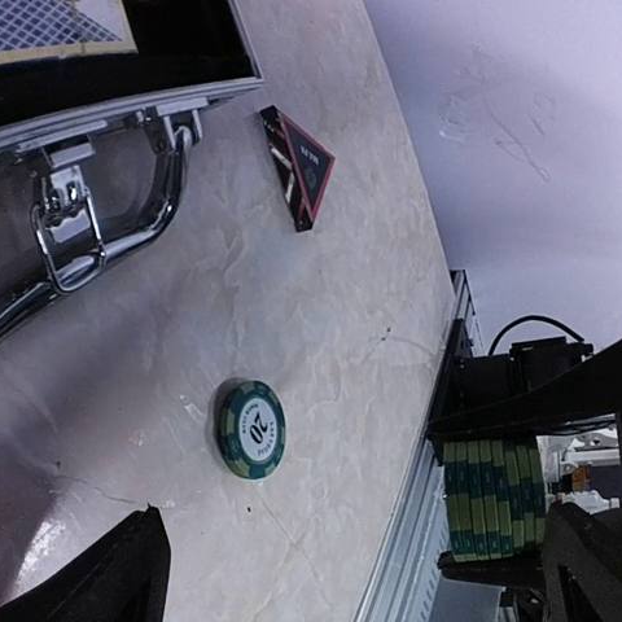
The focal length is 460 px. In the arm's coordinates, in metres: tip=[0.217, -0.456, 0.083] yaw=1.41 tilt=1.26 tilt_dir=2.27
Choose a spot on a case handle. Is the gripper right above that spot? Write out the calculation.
Case handle: pixel (131, 242)
Spot straight below the gripper: (140, 512)
Error right in the picture: about -0.023 m
Error up in the picture: about 0.080 m
Picture right, in the arm's axes = (cos(yaw), sin(yaw)) = (cos(1.41), sin(1.41)) = (0.160, 0.987)
Picture up, in the arm's axes = (-sin(yaw), cos(yaw)) = (-0.987, 0.160)
Move = error right * picture right + error up * picture up = -0.023 * (0.160, 0.987) + 0.080 * (-0.987, 0.160) = (-0.083, -0.010) m
Goal = tip + move = (0.217, -0.456) + (-0.083, -0.010) = (0.134, -0.466) m
Distance to move = sqrt((-0.083)^2 + (-0.010)^2) = 0.084 m
Lined up (within 0.02 m)? 0.084 >= 0.02, so no
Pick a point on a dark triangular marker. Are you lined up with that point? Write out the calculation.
Dark triangular marker: pixel (301, 165)
Spot straight below the gripper: (140, 512)
Error right in the picture: about 0.068 m
Error up in the picture: about 0.170 m
Picture right, in the arm's axes = (cos(yaw), sin(yaw)) = (cos(1.41), sin(1.41)) = (0.160, 0.987)
Picture up, in the arm's axes = (-sin(yaw), cos(yaw)) = (-0.987, 0.160)
Move = error right * picture right + error up * picture up = 0.068 * (0.160, 0.987) + 0.170 * (-0.987, 0.160) = (-0.157, 0.094) m
Goal = tip + move = (0.217, -0.456) + (-0.157, 0.094) = (0.060, -0.362) m
Distance to move = sqrt((-0.157)^2 + 0.094^2) = 0.183 m
Lined up (within 0.02 m)? 0.183 >= 0.02, so no
